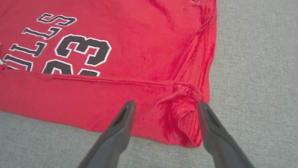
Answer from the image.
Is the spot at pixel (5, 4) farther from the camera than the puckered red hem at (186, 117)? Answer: Yes
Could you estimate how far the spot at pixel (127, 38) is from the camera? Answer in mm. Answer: Approx. 236 mm
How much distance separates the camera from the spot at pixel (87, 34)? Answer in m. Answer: Approx. 0.246 m
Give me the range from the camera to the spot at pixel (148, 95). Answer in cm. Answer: Approx. 19.1 cm
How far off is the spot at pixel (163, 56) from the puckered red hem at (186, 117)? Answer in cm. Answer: Approx. 9.1 cm
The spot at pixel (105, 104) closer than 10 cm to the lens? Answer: No
